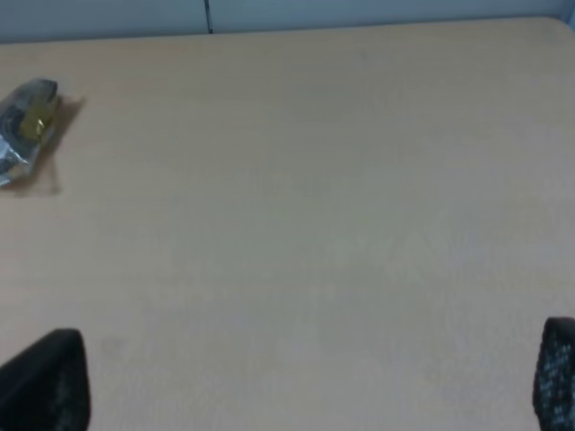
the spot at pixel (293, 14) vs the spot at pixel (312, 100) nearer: spot at pixel (312, 100)
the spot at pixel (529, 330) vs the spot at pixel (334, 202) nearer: spot at pixel (529, 330)
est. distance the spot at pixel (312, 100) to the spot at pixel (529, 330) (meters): 0.30
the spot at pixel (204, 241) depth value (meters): 0.47
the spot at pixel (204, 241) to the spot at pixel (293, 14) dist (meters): 0.34
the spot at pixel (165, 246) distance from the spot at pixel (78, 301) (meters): 0.08
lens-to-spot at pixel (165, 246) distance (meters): 0.47
